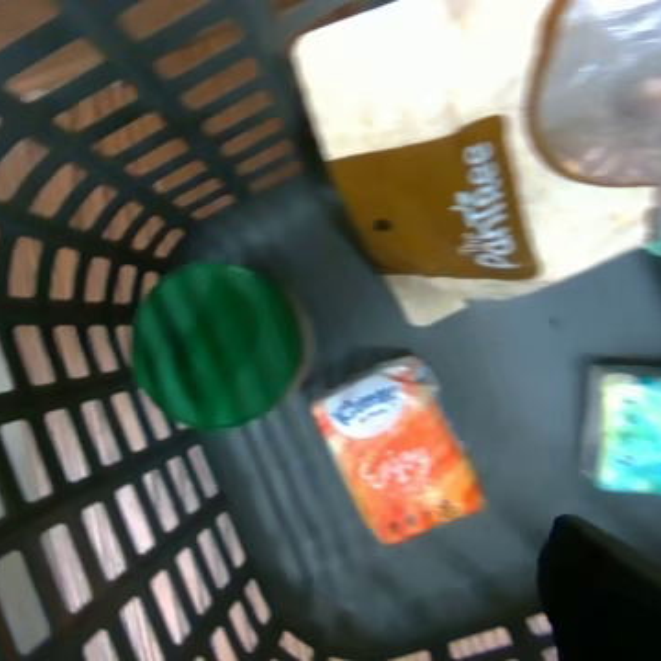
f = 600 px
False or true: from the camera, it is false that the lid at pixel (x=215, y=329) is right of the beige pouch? true
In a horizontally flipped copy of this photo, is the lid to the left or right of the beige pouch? right
